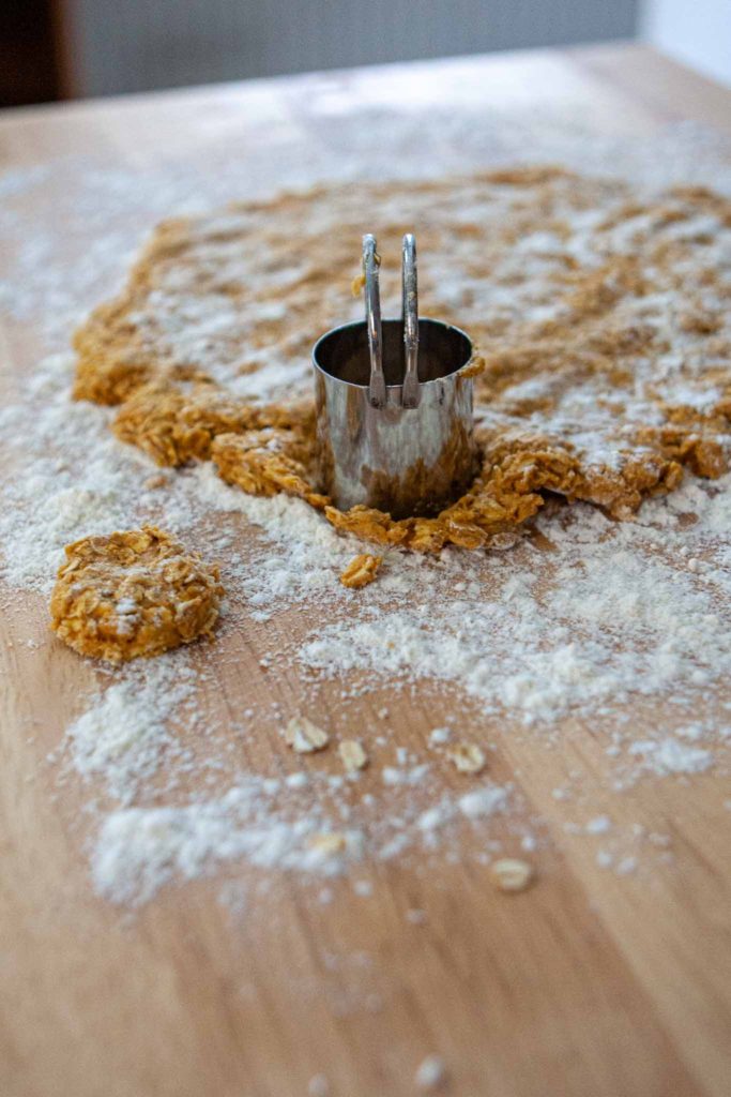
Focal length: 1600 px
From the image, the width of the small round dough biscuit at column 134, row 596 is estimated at 4.7 cm.
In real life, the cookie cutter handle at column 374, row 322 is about 4.8 cm long.
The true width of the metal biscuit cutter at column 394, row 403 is 4.4 cm.
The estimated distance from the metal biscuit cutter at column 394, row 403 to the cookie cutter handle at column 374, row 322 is 2.3 cm.
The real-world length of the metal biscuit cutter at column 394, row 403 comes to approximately 8.1 cm.
